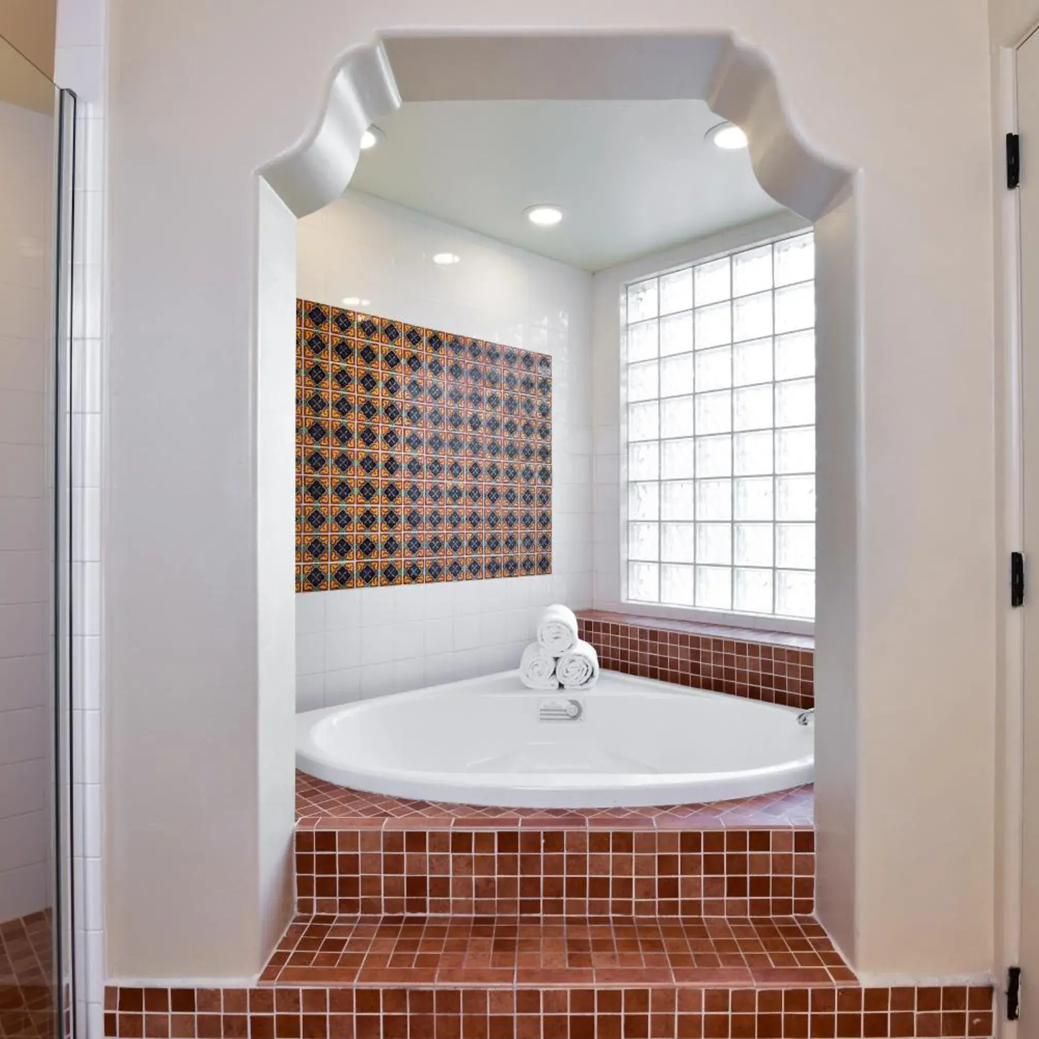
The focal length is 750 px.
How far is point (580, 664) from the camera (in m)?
2.854
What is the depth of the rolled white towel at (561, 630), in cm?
286.7
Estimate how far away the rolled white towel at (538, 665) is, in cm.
286.5
